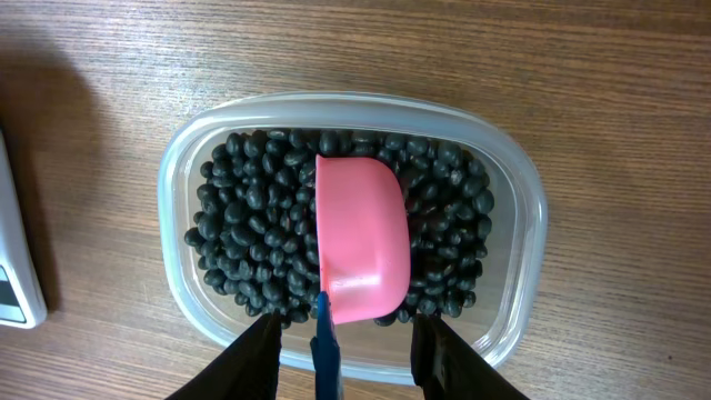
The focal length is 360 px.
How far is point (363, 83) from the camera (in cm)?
19.9
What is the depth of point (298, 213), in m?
0.162
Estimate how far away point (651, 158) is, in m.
0.181
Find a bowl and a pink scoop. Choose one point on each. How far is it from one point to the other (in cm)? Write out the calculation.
Bowl: at (490, 326), depth ≈ 15.2 cm
Pink scoop: at (361, 220), depth ≈ 13.6 cm
Offset across the image ≈ 7.1 cm
Depth offset = 15.2 − 13.6 = 1.6 cm
Total distance = √(offset across the image² + depth offset²) = √(7.1² + 1.6²) = 7.3 cm
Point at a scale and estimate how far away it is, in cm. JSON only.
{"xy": [23, 309], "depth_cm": 27.3}
